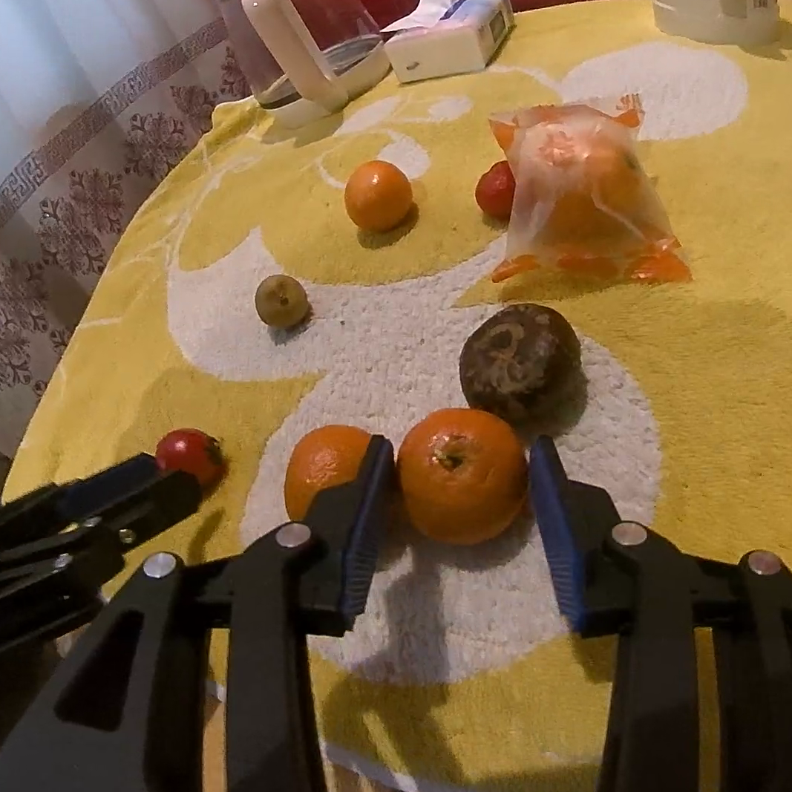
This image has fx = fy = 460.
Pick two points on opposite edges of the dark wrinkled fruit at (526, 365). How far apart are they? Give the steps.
True size ≈ 3.8 cm
Endpoints: (469, 336), (574, 389)
Size in pixels = √((574 - 469)² + (389 - 336)²) = 118 px
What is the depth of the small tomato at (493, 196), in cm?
22.2
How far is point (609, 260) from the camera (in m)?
0.169
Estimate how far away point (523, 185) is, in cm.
16.6
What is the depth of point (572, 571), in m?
0.072
